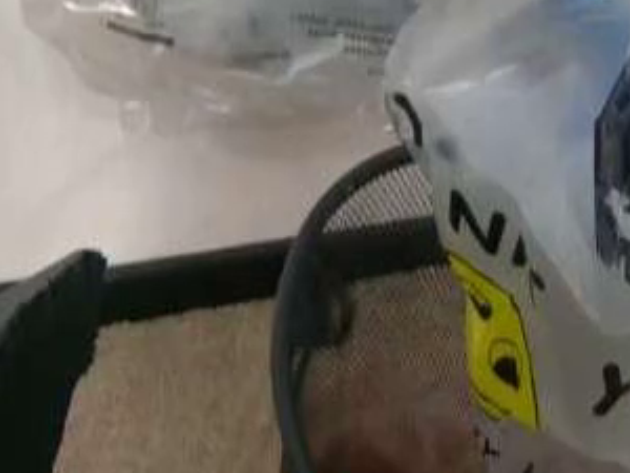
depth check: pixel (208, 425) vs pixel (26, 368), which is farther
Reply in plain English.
Pixel (208, 425) is further away.
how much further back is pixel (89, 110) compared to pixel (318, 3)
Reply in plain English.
By about 2.6 inches.
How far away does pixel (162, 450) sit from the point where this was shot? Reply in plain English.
Maybe 21.4 inches.
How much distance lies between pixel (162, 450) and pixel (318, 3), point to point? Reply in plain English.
Approximately 11.6 inches.
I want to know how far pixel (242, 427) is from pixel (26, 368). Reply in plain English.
Best guess: 18.9 inches.
